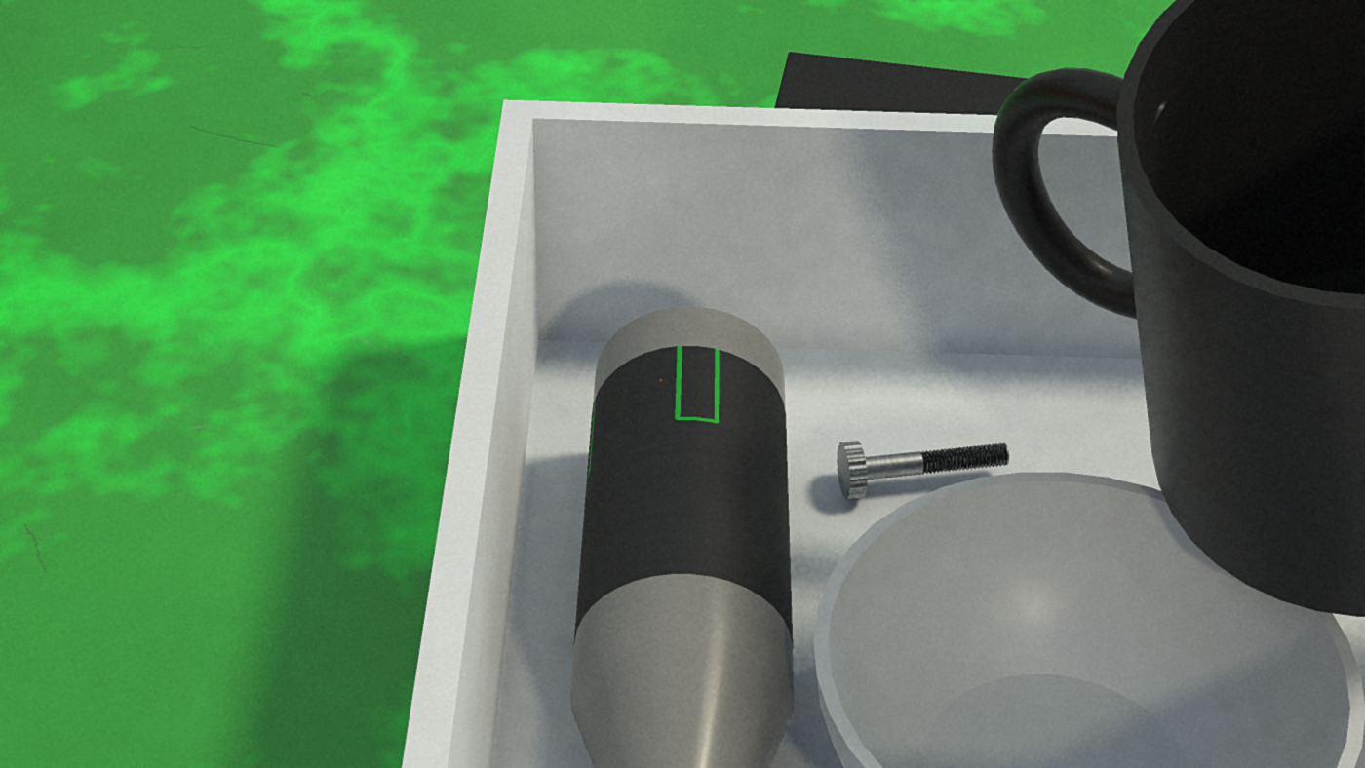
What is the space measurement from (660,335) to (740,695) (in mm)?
108

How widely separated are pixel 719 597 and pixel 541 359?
0.479ft

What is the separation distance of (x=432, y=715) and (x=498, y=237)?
0.472ft

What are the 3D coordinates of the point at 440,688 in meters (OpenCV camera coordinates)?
(-0.044, 0.055, 0.377)

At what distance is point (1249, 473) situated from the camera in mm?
405

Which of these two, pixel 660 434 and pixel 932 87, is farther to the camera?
pixel 932 87

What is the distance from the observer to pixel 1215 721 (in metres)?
0.455

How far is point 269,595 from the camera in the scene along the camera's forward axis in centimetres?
49.5

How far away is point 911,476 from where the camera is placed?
528 millimetres

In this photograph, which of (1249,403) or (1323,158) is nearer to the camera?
(1249,403)

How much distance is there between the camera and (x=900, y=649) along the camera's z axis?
461 mm

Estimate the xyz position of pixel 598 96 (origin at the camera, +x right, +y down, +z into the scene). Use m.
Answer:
(-0.027, -0.092, 0.664)

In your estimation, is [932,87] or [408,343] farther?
[932,87]

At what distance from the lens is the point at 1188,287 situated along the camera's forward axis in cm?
37.1

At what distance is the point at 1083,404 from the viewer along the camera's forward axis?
55.1cm

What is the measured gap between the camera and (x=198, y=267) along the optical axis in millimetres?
591

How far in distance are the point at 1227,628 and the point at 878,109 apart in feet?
0.699
